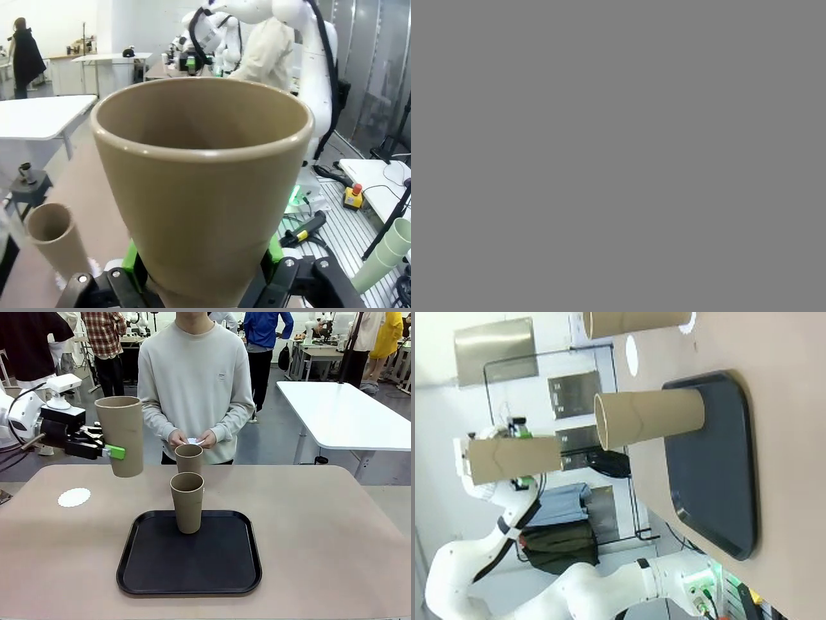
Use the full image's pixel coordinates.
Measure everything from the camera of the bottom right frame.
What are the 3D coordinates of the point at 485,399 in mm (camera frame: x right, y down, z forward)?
(-1275, -651, 4084)

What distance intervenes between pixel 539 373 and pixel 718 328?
3769 mm

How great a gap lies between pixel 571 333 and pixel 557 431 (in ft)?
3.165

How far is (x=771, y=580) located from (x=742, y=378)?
261mm

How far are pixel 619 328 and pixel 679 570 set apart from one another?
0.670 m

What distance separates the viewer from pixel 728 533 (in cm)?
64.9

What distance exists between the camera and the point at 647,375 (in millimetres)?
944

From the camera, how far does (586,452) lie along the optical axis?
14.285ft

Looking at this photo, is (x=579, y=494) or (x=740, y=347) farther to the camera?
(x=579, y=494)

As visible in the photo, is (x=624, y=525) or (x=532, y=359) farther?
(x=624, y=525)

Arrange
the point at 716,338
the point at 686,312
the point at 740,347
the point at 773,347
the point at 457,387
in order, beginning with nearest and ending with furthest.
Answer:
the point at 773,347 → the point at 740,347 → the point at 716,338 → the point at 686,312 → the point at 457,387

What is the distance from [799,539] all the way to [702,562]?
66.5cm

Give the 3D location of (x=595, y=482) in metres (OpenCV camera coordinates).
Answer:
(-0.250, 0.160, 4.535)

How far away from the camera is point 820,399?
1.285ft

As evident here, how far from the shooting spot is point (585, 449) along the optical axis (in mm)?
4367

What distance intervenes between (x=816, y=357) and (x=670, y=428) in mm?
308

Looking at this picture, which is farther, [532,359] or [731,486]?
[532,359]

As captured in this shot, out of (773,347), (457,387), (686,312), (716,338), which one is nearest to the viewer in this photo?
(773,347)

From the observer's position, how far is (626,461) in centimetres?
440.1

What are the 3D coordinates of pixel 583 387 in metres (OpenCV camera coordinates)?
(-0.358, -0.769, 4.295)

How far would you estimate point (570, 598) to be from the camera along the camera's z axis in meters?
1.030

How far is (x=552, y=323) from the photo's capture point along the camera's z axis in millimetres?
4118

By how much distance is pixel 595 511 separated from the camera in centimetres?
456.9
